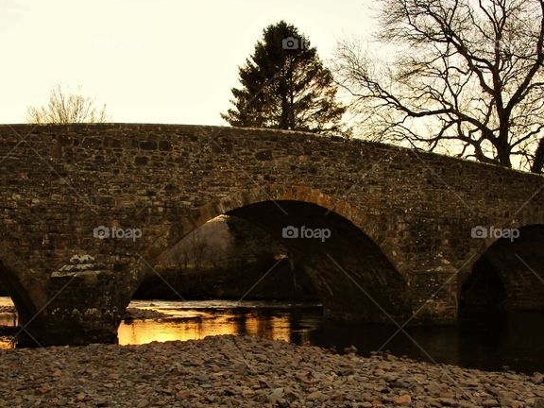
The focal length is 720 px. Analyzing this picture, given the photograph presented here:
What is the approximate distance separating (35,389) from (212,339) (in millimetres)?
3587

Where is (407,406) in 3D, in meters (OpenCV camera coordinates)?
(1.19, 1.78, 6.32)

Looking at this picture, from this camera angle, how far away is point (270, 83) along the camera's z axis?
2689 centimetres

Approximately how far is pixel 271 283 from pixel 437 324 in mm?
10089

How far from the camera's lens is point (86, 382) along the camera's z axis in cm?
787

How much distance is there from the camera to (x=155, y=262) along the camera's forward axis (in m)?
11.8

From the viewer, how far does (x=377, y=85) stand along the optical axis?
21229 millimetres

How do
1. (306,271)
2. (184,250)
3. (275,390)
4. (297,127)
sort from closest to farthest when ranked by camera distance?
(275,390), (306,271), (297,127), (184,250)

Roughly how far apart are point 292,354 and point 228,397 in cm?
294

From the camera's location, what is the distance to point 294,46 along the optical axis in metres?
26.6

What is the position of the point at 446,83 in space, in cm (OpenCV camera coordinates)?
(507, -350, 2079)

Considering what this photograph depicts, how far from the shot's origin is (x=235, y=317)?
58.8 ft

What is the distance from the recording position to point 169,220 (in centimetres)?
1177

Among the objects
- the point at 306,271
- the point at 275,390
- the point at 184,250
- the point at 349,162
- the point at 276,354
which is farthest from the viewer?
the point at 184,250

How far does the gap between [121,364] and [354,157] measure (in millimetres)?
6421

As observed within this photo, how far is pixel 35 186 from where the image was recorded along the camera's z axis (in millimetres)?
11099

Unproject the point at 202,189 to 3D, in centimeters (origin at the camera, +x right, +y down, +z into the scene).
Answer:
(-115, -24, 1203)

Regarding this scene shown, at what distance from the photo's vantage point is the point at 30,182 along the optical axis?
11076mm

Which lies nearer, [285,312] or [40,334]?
[40,334]

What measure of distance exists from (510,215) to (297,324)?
534cm

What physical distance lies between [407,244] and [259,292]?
418 inches

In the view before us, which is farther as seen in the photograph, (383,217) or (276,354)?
(383,217)

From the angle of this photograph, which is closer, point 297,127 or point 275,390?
point 275,390
